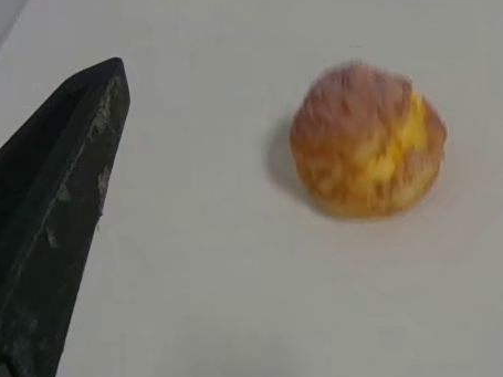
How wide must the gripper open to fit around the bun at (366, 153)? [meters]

approx. 0.077 meters

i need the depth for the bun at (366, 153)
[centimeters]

approx. 33.3 centimeters

